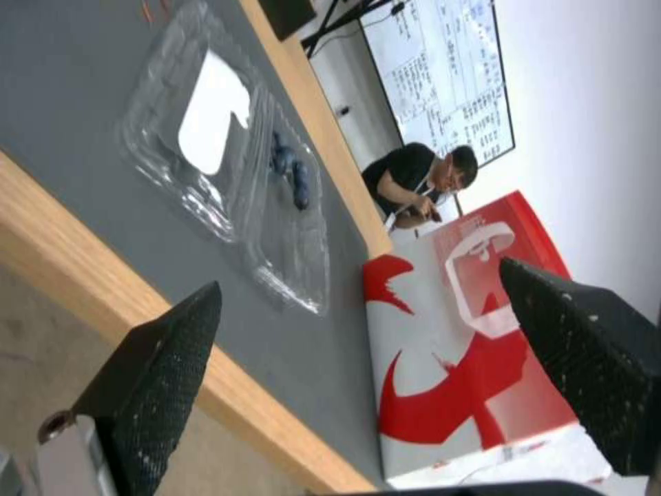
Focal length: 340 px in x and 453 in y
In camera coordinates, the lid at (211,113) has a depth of 28.8cm.
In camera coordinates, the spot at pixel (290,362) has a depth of 32.6cm.
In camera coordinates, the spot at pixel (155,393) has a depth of 7.9cm.
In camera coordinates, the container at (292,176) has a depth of 44.1cm.
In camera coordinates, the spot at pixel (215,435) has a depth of 122.3cm.
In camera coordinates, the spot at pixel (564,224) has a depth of 338.3cm.
